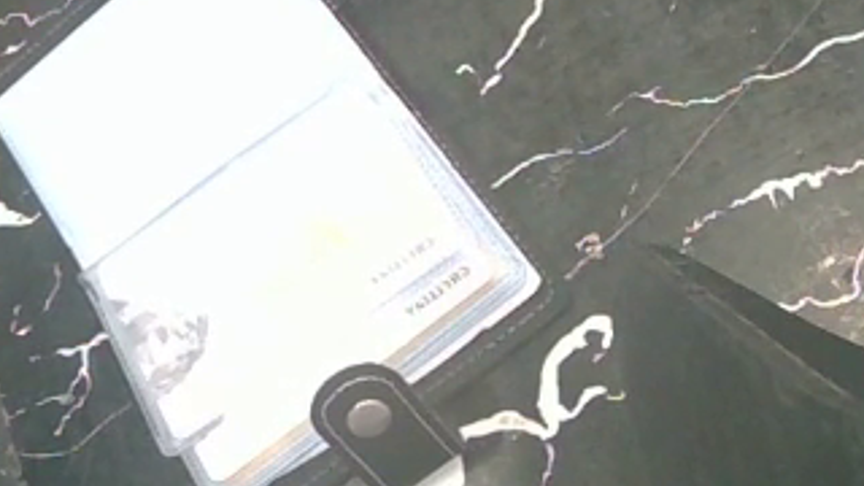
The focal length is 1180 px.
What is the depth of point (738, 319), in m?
0.11
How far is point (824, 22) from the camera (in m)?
0.28
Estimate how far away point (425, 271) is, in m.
0.28
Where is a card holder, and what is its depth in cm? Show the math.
Pixel: (295, 255)
Edges: (104, 318), (400, 95)
Size in the image = √((400 - 104)² + (318 - 95)²) = 371 px
Physical size ≈ 9.7 cm
Depth = focal length × physical size / size in the image = 1180 × 9.7 / 371 = 30.9 cm
